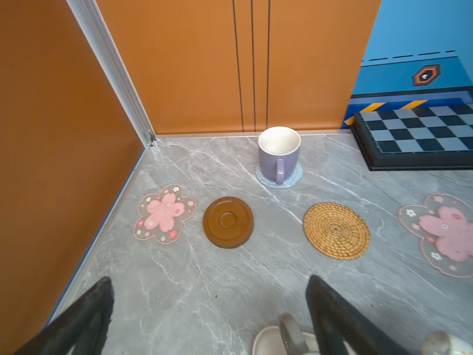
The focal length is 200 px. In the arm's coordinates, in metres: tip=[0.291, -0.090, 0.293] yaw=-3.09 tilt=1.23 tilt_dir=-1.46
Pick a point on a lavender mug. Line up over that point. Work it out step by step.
Lavender mug: pixel (278, 156)
Spot straight below the gripper: (237, 349)
Error right in the image ≈ 0.114 m
Error up in the image ≈ 0.270 m
Image right, in the arm's axes = (cos(yaw), sin(yaw)) = (cos(-3.09), sin(-3.09)) = (-0.999, -0.052)
Image up, in the arm's axes = (-sin(yaw), cos(yaw)) = (0.052, -0.999)
Move = error right × image right + error up × image up = 0.114 × (-0.999, -0.052) + 0.270 × (0.052, -0.999) = (-0.100, -0.276) m
New position = tip + move = (0.291, -0.090) + (-0.100, -0.276) = (0.191, -0.366) m
Distance to move = √((-0.100)² + (-0.276)²) = 0.294 m
Already lined up (within 0.02 m)? 0.294 ≥ 0.02, so no
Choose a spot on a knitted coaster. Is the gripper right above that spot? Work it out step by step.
Knitted coaster: pixel (296, 178)
Spot straight below the gripper: (237, 349)
Error right in the image ≈ 0.165 m
Error up in the image ≈ 0.283 m
Image right, in the arm's axes = (cos(yaw), sin(yaw)) = (cos(-3.09), sin(-3.09)) = (-0.999, -0.052)
Image up, in the arm's axes = (-sin(yaw), cos(yaw)) = (0.052, -0.999)
Move = error right × image right + error up × image up = 0.165 × (-0.999, -0.052) + 0.283 × (0.052, -0.999) = (-0.150, -0.291) m
New position = tip + move = (0.291, -0.090) + (-0.150, -0.291) = (0.141, -0.381) m
Distance to move = √((-0.150)² + (-0.291)²) = 0.327 m
Lined up (within 0.02 m)? 0.327 ≥ 0.02, so no
